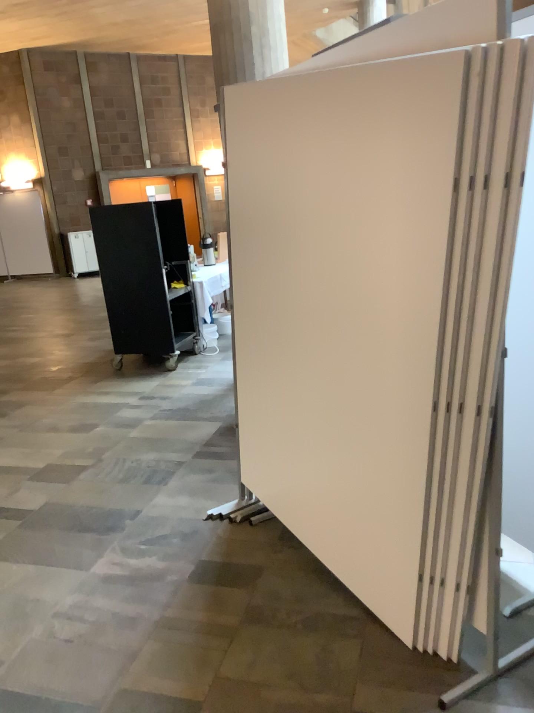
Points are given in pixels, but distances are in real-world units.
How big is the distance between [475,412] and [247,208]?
3.94 feet

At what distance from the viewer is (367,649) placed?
6.54 feet

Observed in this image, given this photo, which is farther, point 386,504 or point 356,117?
point 386,504

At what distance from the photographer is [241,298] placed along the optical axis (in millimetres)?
2535

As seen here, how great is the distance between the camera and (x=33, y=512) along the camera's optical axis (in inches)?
123

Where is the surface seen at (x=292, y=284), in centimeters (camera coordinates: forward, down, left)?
(216, -26, -9)

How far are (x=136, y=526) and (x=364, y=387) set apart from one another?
154 centimetres

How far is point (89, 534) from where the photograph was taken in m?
2.84

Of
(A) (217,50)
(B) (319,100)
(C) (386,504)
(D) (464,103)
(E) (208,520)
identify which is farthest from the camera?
(A) (217,50)

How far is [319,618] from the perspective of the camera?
84.7 inches

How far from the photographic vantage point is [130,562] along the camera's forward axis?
2.59 m

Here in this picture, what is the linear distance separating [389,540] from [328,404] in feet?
1.65

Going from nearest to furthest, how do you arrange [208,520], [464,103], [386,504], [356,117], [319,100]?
[464,103]
[356,117]
[319,100]
[386,504]
[208,520]

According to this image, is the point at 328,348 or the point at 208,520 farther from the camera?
the point at 208,520

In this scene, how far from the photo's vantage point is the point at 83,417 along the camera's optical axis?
4.45 meters

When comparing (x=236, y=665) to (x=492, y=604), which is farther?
(x=236, y=665)

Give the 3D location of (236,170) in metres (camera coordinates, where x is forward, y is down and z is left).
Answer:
(2.30, -0.72, 0.12)

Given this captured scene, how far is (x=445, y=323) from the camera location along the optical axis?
5.17 feet

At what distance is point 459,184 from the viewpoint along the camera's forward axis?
1.45 meters

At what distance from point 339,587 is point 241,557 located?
0.47m

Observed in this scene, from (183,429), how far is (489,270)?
291 centimetres

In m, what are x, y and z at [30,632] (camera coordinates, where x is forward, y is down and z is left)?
(2.22, 1.05, 0.90)

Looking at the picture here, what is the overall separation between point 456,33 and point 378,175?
15.2 inches
